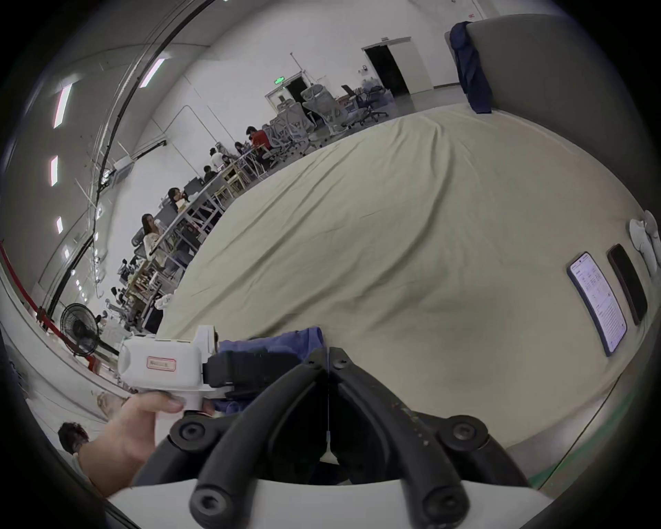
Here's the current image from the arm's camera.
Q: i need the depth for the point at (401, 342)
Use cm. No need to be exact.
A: 24
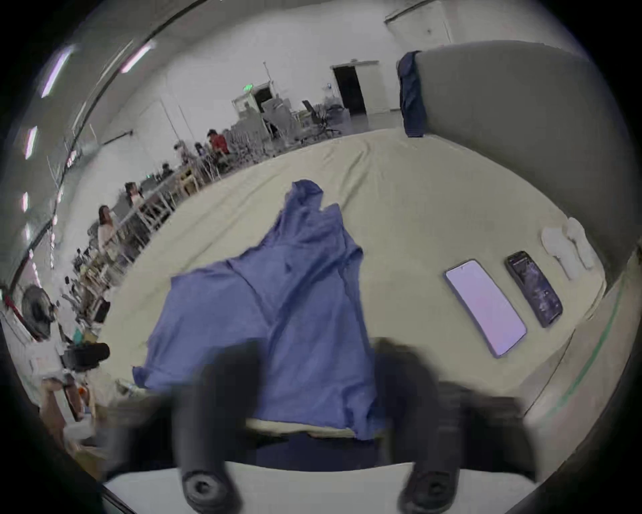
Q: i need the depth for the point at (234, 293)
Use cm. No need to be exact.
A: 37
